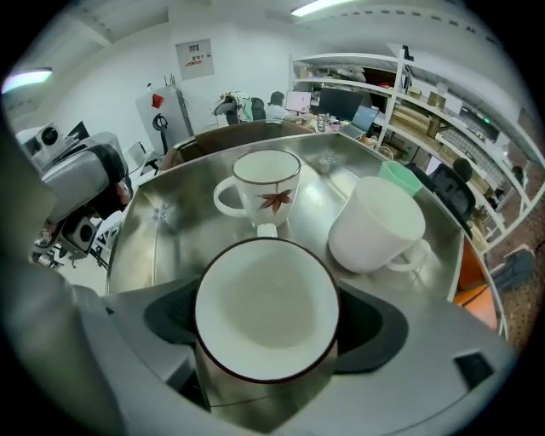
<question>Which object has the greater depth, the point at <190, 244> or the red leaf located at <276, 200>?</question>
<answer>The point at <190, 244>.</answer>
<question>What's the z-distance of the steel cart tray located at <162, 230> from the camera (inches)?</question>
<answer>About 7.4 inches.</answer>
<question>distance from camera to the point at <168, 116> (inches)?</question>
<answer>About 42.7 inches.</answer>
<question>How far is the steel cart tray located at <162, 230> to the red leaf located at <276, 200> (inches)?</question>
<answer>About 8.2 inches.</answer>
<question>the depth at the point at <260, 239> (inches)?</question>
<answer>About 3.4 inches.</answer>
